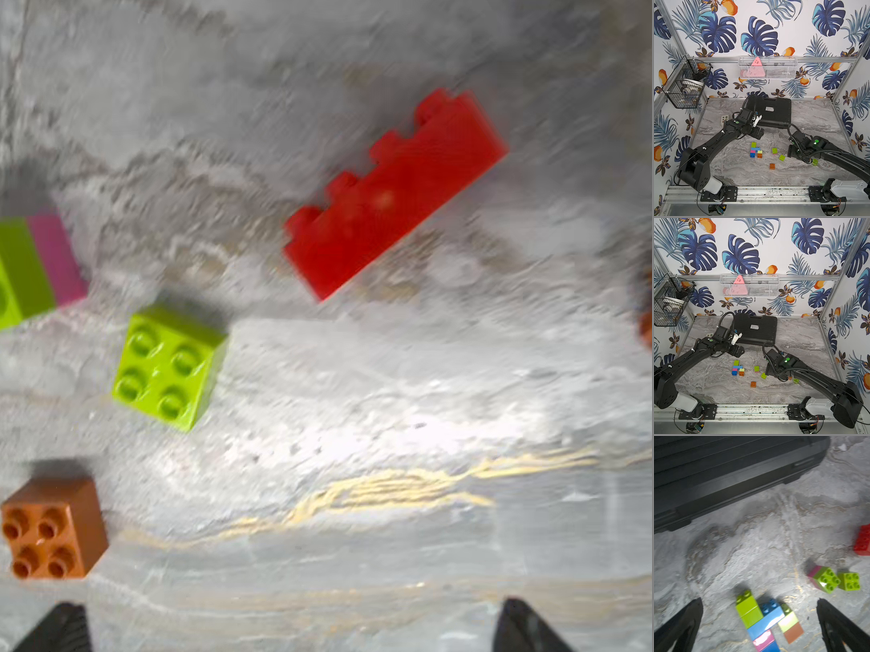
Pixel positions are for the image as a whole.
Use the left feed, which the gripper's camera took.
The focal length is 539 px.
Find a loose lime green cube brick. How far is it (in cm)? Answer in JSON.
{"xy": [168, 367], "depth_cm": 18.8}
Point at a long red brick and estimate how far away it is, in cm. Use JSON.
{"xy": [395, 194], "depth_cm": 15.0}
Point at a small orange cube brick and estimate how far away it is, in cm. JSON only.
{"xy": [54, 526], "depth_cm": 21.2}
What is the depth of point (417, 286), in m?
0.19
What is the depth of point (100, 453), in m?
0.22
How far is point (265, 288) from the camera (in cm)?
19.6
